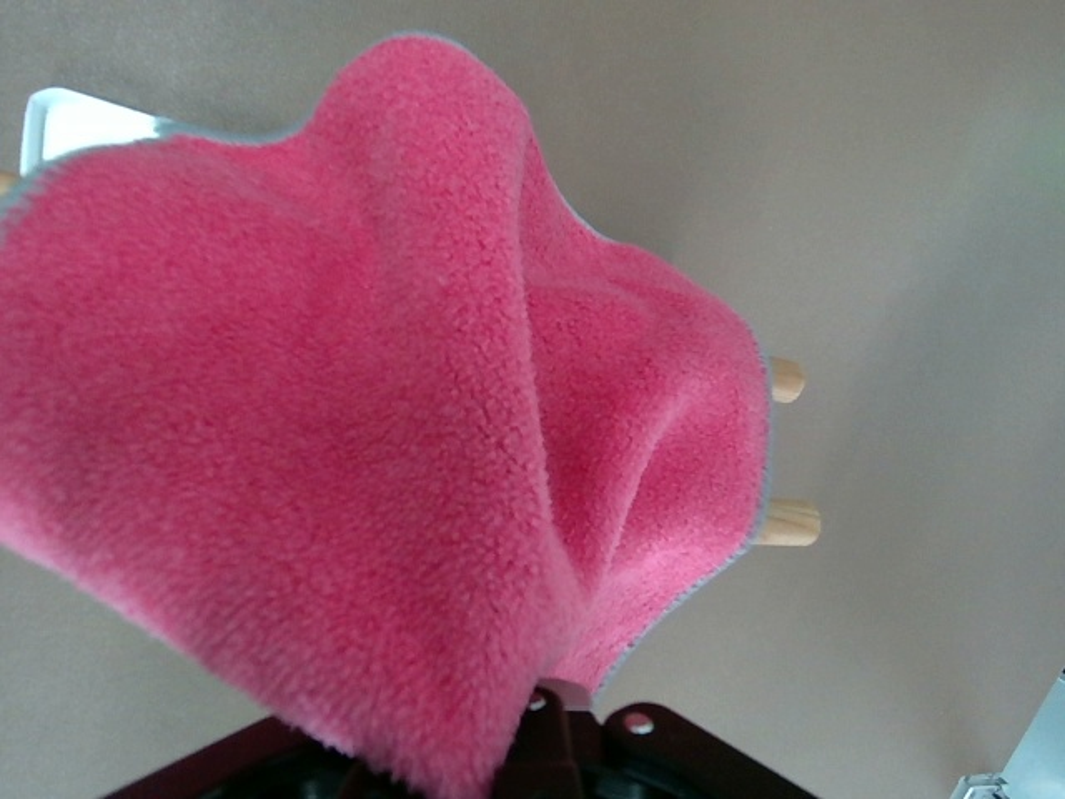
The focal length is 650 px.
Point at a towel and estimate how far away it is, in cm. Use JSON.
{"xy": [393, 440], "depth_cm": 10.5}
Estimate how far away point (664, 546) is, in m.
0.15
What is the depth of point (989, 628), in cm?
51.0
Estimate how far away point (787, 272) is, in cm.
31.3
